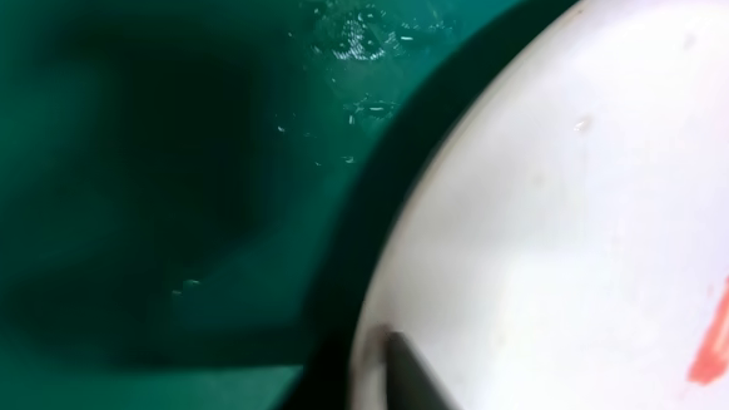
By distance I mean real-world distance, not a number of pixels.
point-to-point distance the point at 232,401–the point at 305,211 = 5 cm
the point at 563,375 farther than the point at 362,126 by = 4 cm
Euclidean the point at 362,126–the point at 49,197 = 6 cm
